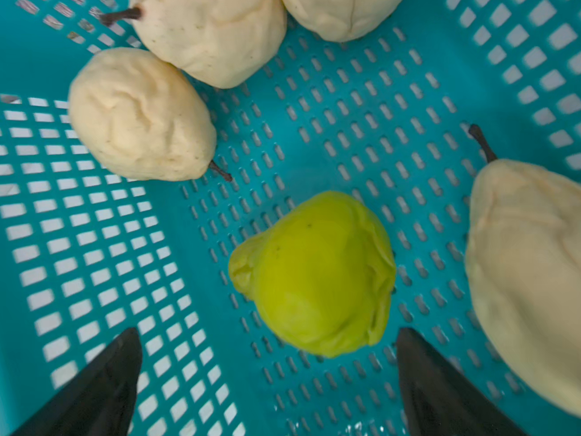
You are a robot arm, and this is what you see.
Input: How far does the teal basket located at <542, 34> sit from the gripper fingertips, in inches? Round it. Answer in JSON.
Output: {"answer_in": 6}
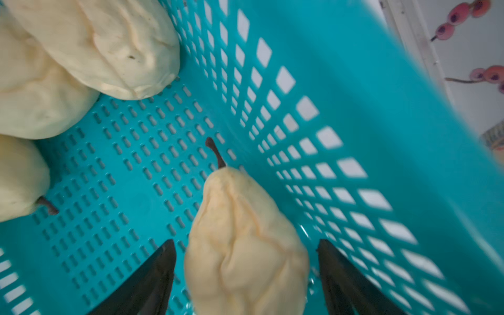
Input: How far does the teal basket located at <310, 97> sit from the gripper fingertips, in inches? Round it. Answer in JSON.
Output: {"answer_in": 3}
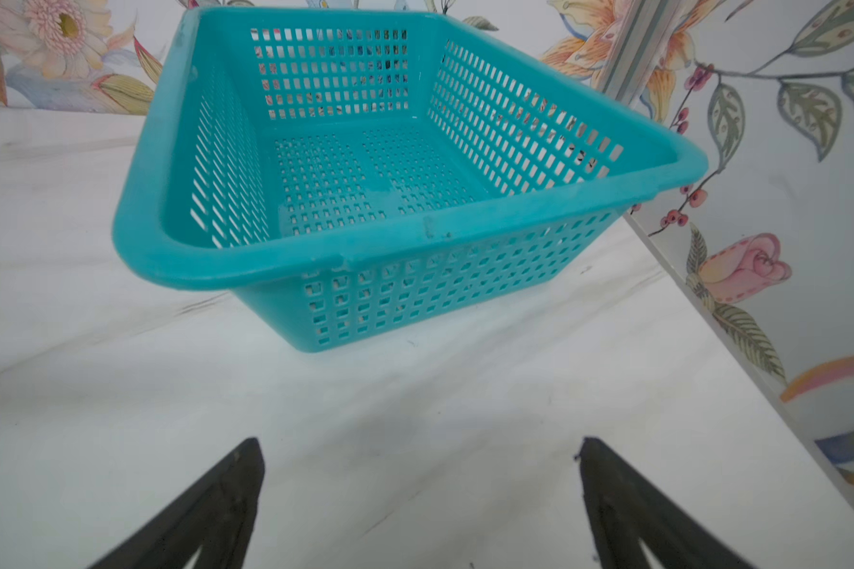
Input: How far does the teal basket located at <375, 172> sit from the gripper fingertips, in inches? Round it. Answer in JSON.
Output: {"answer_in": 11}
